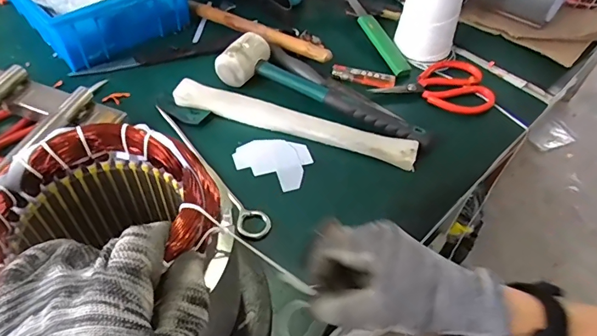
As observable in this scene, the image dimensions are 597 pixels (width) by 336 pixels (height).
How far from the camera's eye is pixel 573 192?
1457mm

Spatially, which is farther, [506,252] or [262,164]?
[506,252]

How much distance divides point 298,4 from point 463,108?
1.002 feet

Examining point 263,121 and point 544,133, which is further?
point 544,133

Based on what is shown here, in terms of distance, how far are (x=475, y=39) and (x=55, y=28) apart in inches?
22.69

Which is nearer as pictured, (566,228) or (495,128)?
(495,128)

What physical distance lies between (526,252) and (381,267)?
49.49 inches

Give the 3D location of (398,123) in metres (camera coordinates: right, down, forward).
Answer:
(0.117, -0.052, 0.513)

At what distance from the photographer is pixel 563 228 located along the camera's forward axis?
4.439ft

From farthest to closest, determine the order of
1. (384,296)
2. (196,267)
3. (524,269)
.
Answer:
(524,269) → (384,296) → (196,267)

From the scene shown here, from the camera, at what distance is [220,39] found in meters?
0.630

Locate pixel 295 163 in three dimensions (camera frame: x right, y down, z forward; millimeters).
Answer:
(-3, -5, 495)

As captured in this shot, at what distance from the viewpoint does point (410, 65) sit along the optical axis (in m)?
0.607

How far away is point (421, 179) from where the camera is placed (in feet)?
1.653

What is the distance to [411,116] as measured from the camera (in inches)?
21.85

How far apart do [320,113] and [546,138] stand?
1376 millimetres

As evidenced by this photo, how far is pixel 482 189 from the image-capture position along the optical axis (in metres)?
0.976

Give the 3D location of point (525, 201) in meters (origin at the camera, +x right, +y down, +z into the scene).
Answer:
(0.722, 0.107, 1.388)

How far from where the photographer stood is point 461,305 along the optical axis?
284mm

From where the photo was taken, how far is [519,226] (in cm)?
136.4

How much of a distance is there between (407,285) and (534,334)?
0.322 feet

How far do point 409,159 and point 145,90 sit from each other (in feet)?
1.105

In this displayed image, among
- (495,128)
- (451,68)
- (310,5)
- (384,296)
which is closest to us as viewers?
(384,296)
